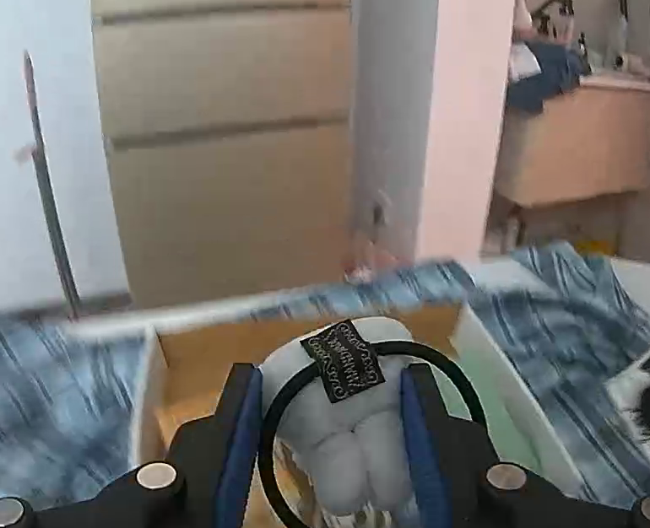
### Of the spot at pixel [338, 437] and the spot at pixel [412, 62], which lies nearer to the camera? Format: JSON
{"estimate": "spot at pixel [338, 437]"}

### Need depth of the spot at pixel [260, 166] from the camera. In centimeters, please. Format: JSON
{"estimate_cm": 107.0}

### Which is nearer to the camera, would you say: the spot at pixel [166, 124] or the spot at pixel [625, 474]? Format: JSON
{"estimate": "spot at pixel [625, 474]"}

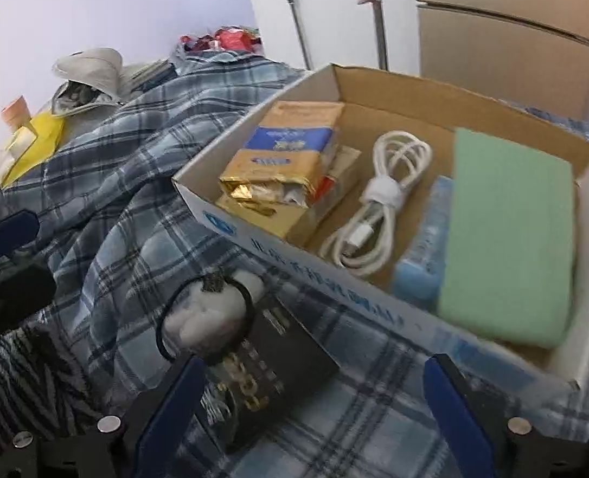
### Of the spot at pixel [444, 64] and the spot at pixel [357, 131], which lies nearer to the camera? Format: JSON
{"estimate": "spot at pixel [357, 131]"}

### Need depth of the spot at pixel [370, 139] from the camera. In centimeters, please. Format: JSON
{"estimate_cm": 24.9}

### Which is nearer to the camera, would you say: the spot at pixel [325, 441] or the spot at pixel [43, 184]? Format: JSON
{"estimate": "spot at pixel [325, 441]"}

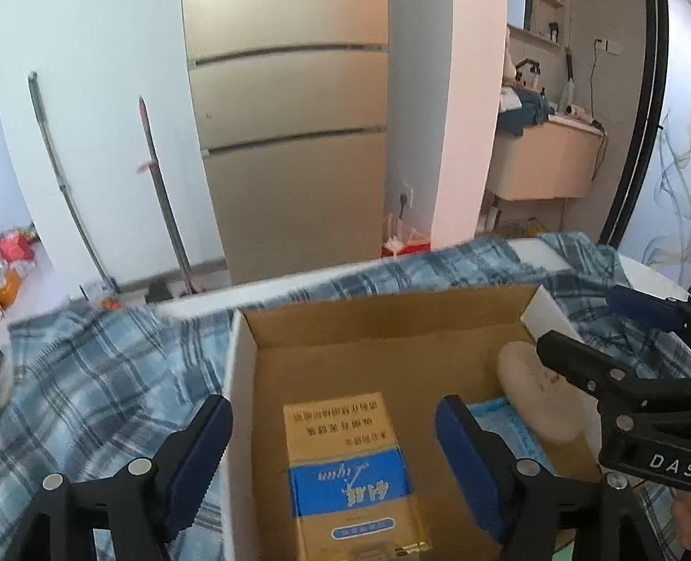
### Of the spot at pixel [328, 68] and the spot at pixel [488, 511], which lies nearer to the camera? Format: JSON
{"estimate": "spot at pixel [488, 511]"}

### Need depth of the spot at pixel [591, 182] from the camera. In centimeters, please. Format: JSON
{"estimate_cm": 138.1}

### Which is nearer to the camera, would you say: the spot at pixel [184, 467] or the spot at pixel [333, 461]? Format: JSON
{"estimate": "spot at pixel [184, 467]"}

